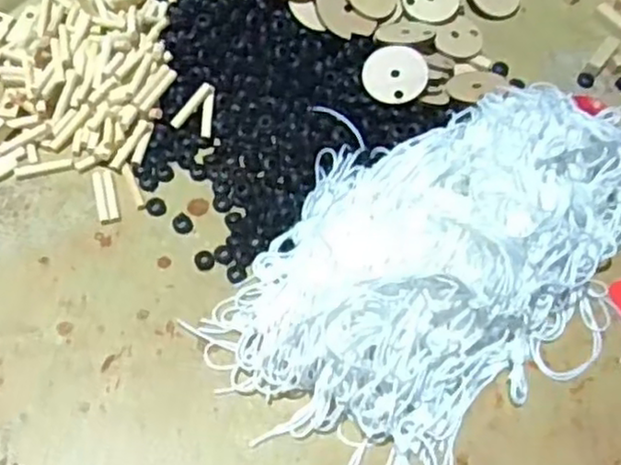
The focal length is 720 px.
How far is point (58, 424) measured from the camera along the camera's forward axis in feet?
1.040

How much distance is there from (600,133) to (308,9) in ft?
0.559

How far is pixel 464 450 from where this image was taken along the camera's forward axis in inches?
12.76

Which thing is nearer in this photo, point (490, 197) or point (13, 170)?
point (490, 197)

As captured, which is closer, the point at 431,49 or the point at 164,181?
the point at 164,181

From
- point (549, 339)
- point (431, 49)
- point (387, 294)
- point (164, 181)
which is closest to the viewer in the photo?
point (387, 294)

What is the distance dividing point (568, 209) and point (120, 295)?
21.6cm

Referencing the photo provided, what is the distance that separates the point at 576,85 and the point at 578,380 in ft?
0.597

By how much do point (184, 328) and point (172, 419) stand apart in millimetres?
44

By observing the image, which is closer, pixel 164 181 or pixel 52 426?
pixel 52 426

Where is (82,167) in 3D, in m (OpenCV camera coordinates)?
(-0.122, -0.035, 0.382)

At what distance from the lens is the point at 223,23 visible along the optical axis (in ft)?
1.319

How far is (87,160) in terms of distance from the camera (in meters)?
0.382

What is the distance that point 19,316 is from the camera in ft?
1.115

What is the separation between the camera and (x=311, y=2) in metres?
0.413

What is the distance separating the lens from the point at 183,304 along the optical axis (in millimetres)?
351

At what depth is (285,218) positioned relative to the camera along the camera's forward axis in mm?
369

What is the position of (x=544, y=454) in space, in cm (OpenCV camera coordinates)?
(10.3, 9.8, 32.5)

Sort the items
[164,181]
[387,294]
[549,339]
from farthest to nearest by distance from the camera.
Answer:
[164,181] → [549,339] → [387,294]

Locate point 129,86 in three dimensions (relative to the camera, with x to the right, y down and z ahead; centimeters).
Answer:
(-9.7, -7.8, 38.3)

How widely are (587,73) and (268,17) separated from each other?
189mm

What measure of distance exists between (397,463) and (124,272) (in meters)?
0.159

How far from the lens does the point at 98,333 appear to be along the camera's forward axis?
340 mm
